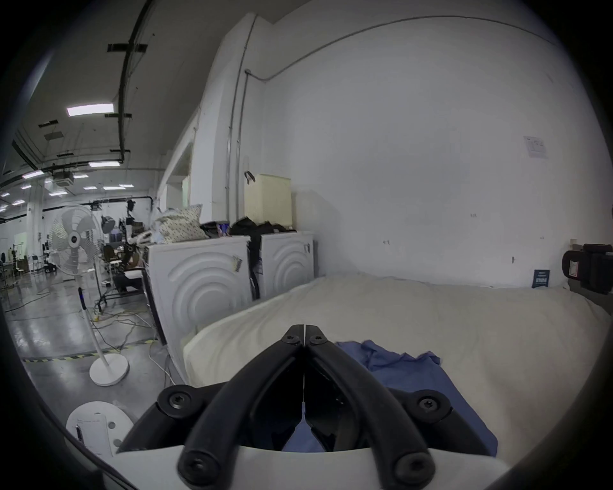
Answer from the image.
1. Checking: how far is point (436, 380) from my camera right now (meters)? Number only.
0.293
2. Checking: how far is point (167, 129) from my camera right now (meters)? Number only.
3.592
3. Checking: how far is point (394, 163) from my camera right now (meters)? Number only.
1.161
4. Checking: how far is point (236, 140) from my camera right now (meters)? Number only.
1.799
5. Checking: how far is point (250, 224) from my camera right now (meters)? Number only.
1.337
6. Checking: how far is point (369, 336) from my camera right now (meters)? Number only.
0.553
